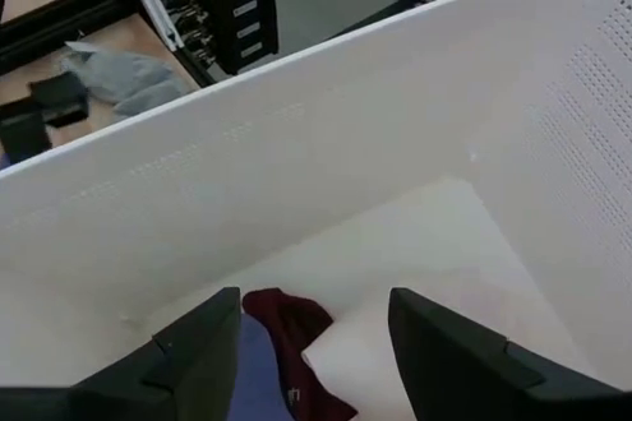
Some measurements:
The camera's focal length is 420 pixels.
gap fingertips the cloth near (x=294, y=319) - 8.4 inches.
